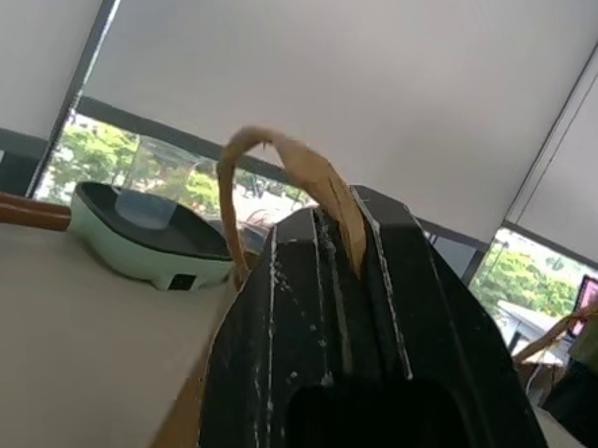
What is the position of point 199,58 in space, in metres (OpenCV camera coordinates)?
(-0.165, -0.274, 0.859)

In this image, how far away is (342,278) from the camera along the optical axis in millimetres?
70

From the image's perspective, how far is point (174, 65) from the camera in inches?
33.08

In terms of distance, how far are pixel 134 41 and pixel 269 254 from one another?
2.652 feet

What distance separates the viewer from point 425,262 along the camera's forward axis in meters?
0.070

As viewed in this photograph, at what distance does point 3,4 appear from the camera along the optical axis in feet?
2.082

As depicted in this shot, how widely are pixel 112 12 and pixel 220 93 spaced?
0.229 metres

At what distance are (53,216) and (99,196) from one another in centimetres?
8.4

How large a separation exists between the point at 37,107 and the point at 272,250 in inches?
30.00

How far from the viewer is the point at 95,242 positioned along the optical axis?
553 mm

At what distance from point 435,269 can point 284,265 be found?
0.019 metres

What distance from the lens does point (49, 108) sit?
0.735 m

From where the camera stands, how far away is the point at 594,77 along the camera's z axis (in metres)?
1.525

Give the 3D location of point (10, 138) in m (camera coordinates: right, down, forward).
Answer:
(-0.397, -0.118, 0.713)

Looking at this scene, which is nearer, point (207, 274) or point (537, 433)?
point (537, 433)

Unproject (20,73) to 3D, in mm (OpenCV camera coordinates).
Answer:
(-371, -201, 687)

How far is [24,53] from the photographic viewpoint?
26.71 inches

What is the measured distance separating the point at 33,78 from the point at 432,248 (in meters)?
0.760

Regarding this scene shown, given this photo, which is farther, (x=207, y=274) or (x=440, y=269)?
(x=207, y=274)

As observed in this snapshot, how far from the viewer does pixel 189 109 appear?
889mm
